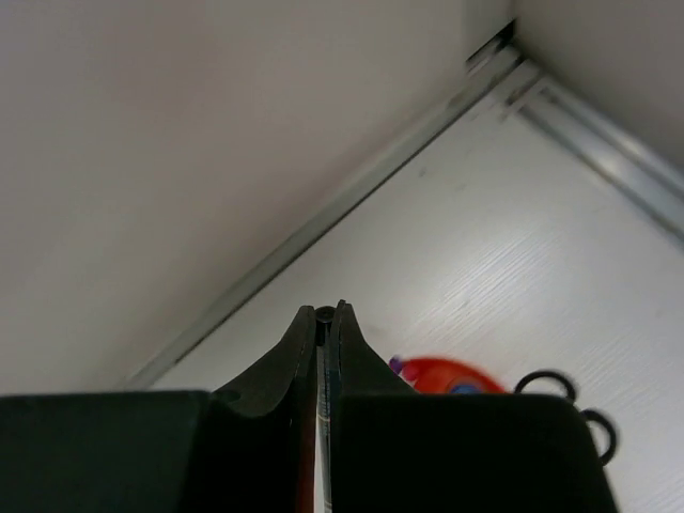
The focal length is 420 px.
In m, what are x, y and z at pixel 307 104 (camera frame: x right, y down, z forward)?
(-0.031, -0.130, 0.352)

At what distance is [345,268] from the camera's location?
0.463 metres

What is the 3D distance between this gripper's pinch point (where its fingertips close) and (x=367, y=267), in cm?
30.8

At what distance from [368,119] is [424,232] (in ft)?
0.424

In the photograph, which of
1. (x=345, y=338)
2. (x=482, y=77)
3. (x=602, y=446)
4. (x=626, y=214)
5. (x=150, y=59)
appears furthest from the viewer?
(x=482, y=77)

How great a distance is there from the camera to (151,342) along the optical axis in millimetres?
488

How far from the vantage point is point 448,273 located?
1.407 feet

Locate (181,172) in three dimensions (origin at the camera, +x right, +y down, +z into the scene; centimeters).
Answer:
(-12.5, -6.7, 32.4)

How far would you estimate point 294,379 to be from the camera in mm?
83

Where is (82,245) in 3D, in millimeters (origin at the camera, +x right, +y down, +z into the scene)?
(-198, -11, 317)

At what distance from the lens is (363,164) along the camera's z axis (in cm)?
47.9

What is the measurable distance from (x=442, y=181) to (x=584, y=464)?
17.45 inches

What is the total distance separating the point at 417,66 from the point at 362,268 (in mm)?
208

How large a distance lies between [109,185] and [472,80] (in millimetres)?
392

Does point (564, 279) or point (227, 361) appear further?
point (227, 361)

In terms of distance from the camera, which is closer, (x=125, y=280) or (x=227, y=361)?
(x=125, y=280)

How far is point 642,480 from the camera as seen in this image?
34.2 cm

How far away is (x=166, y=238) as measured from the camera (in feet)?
1.215

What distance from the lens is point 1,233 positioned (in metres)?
0.269

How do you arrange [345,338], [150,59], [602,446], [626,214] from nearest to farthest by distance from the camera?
[345,338]
[150,59]
[602,446]
[626,214]

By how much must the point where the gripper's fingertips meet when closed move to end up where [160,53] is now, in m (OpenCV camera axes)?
(-0.103, -0.140, 0.097)

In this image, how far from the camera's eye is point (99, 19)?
21.4 centimetres

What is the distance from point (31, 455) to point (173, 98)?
0.284 meters

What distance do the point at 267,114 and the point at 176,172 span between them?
0.084 metres

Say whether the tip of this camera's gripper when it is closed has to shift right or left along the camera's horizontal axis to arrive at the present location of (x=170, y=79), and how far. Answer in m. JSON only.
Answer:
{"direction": "left", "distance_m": 0.103}

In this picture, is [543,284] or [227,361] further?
[227,361]

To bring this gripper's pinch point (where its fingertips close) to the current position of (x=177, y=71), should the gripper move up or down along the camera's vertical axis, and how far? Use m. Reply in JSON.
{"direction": "up", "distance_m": 0.137}
